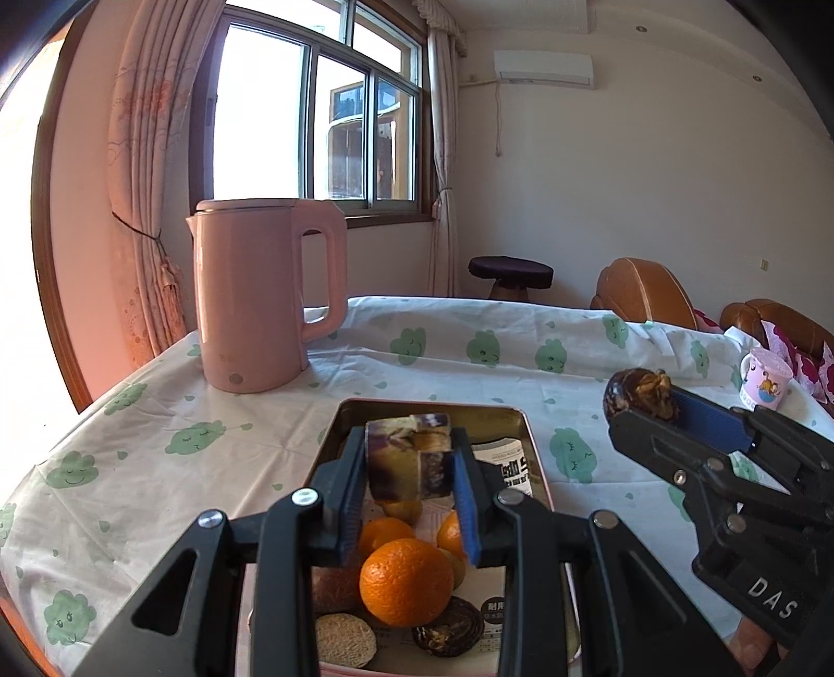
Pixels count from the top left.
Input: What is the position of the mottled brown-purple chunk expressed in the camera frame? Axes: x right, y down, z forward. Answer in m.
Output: 0.001, 0.034, 0.100
